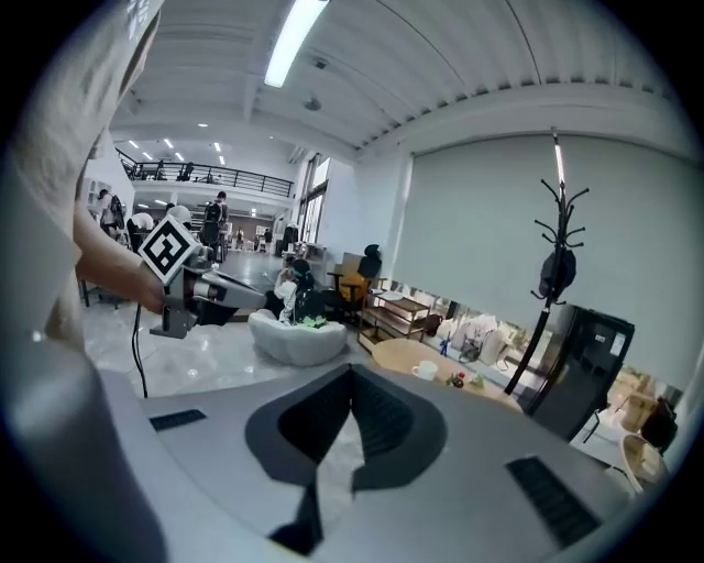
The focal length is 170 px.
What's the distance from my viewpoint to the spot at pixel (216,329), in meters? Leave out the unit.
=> 1.567
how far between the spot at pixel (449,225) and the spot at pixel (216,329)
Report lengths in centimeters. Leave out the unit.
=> 292.7
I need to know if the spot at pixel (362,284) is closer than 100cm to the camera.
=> No.
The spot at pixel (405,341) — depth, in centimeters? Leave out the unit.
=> 127.2
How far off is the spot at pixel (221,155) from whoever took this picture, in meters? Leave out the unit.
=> 4.642
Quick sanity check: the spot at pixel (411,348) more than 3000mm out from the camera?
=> No.
